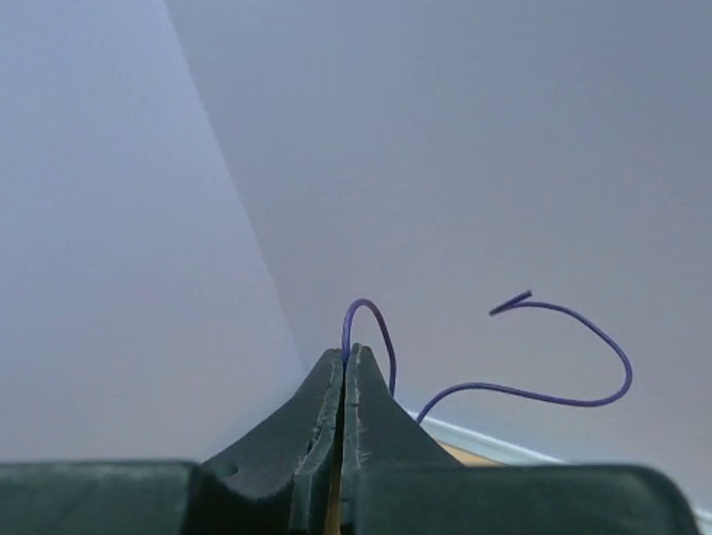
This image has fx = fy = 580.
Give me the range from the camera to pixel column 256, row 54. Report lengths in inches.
28.7
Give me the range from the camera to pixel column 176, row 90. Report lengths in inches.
29.9
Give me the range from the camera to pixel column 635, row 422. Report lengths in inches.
25.8
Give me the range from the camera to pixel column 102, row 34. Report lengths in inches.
26.7
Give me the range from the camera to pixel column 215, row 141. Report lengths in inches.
32.5
